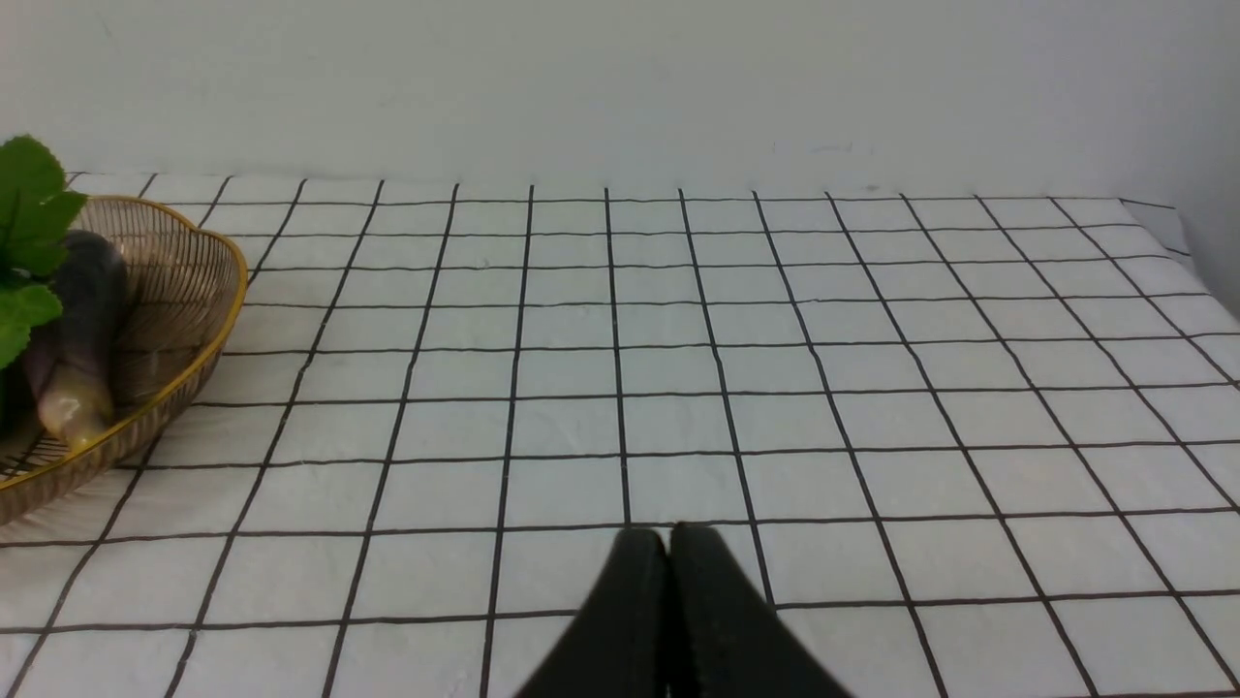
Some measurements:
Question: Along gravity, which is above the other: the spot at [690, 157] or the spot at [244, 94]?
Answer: The spot at [244, 94]

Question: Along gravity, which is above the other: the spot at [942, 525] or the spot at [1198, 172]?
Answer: The spot at [1198, 172]

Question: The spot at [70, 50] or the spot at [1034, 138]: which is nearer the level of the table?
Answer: The spot at [1034, 138]

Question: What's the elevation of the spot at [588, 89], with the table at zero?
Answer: 6.1 centimetres

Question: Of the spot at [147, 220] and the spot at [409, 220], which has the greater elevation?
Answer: The spot at [147, 220]

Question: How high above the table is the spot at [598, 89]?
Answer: 6.2 centimetres

